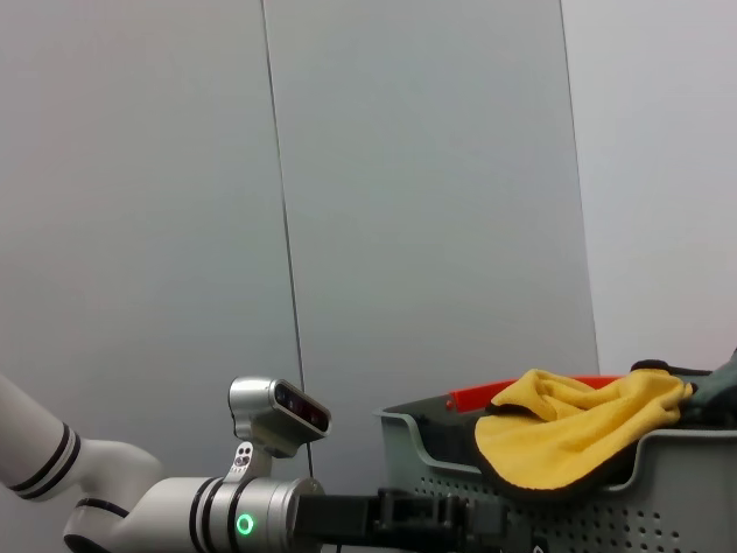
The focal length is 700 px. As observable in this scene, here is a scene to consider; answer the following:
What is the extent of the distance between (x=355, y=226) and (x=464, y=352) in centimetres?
20.4

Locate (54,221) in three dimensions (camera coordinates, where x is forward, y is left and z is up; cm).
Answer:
(72.0, 31.6, 5.6)

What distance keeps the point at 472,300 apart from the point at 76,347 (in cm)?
45.0

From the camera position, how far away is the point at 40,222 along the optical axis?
716 millimetres

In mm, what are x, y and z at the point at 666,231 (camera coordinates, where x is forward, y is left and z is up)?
(819, -345, 52)

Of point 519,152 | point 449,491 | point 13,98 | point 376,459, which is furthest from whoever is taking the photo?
point 519,152

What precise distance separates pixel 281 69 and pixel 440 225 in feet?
0.859

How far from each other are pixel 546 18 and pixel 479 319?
16.33 inches

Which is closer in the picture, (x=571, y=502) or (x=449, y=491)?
(x=571, y=502)

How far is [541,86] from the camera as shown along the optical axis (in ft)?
3.057

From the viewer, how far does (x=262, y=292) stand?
30.90 inches

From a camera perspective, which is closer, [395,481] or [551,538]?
[551,538]

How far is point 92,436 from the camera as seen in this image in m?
0.712

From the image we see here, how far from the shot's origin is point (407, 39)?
0.875m

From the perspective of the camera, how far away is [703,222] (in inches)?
30.51

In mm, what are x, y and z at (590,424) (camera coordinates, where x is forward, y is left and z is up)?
(491, -154, -103)

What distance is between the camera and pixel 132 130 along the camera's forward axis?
2.480ft

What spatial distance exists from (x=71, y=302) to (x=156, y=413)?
14.1 cm

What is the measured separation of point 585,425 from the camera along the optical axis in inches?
19.39

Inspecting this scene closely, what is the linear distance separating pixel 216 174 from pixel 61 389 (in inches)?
10.70

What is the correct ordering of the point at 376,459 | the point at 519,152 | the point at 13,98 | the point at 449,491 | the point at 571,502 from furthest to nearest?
the point at 519,152, the point at 376,459, the point at 13,98, the point at 449,491, the point at 571,502

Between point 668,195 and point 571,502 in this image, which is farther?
point 668,195

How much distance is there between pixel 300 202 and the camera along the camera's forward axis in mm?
810
